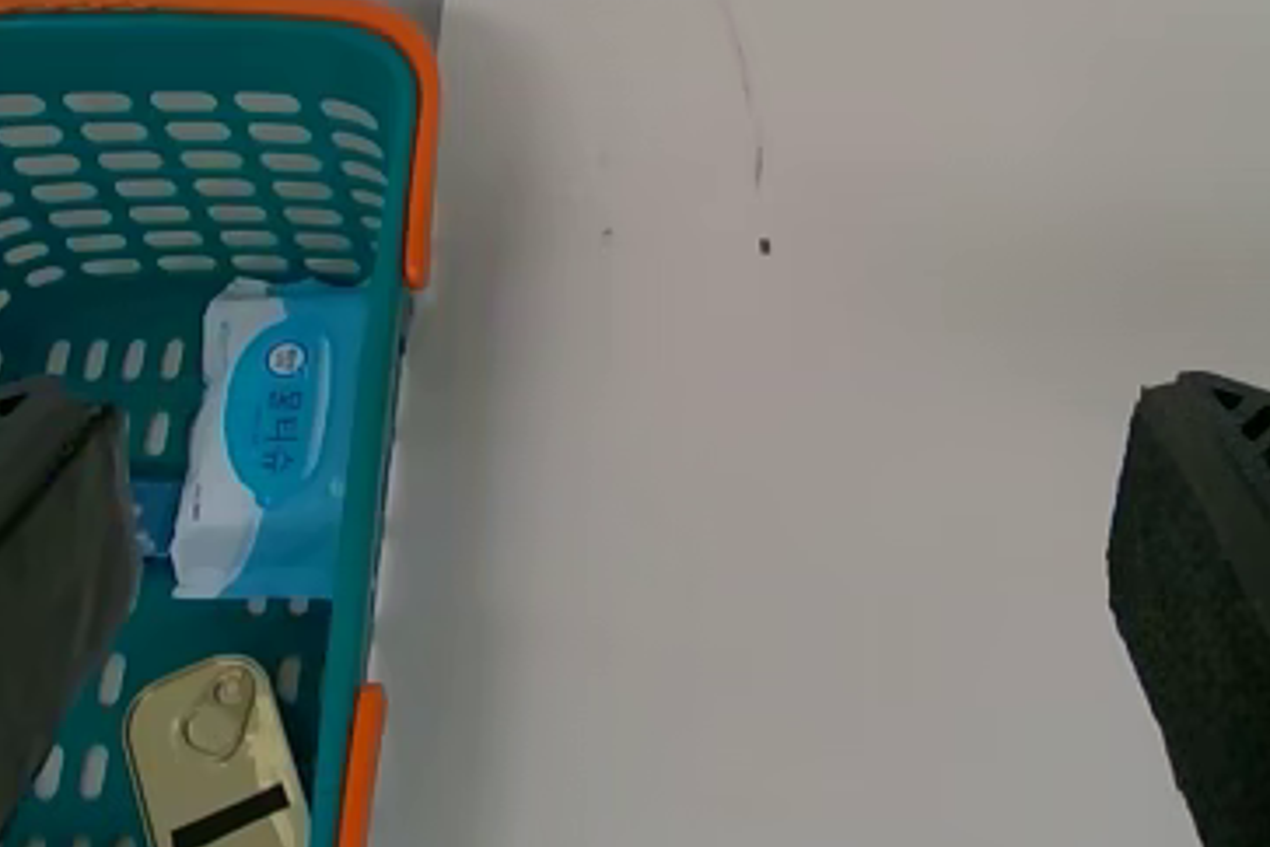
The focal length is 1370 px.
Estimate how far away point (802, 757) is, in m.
0.422
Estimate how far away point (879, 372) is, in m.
0.481
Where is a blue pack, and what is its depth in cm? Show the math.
Pixel: (264, 498)
Edges: (249, 598), (287, 289)
Apparent size = √((287 - 249)² + (598 - 289)²) = 311 px
Physical size ≈ 13.2 cm
Distance = focal length · physical size / apparent size = 1370 · 13.2 / 311 = 58.1 cm
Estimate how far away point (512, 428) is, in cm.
47.1
